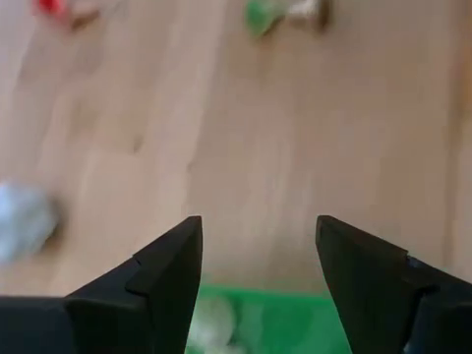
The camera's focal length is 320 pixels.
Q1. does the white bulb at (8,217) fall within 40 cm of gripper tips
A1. Yep.

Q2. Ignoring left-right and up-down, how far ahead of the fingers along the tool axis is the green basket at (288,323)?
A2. 76 mm.

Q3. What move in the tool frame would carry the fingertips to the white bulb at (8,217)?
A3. 167 mm left / 45 mm down / 102 mm forward.

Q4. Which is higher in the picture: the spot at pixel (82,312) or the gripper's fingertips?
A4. The gripper's fingertips.

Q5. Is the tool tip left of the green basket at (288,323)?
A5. Yep.

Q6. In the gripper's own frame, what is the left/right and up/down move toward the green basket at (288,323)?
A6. 30 mm right / 112 mm down.

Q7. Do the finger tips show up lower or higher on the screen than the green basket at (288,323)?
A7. Higher.

